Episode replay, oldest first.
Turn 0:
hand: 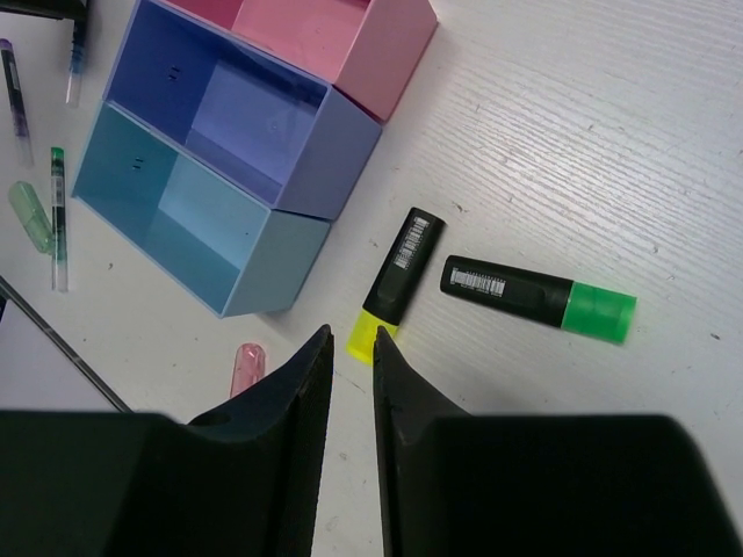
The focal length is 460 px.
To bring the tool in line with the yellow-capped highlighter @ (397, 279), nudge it right.
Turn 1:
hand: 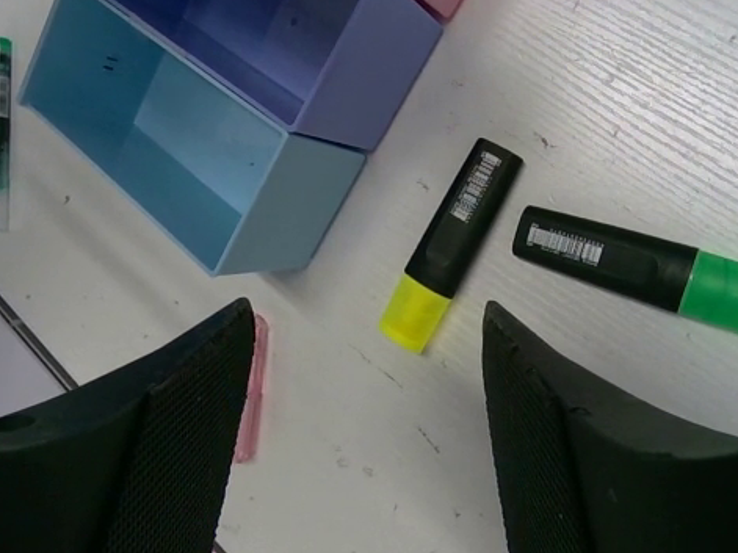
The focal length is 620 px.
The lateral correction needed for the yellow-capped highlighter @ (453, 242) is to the right.
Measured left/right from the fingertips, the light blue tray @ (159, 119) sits 140 mm to the left.
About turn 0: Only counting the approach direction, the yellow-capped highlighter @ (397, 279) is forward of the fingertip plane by 102 mm.
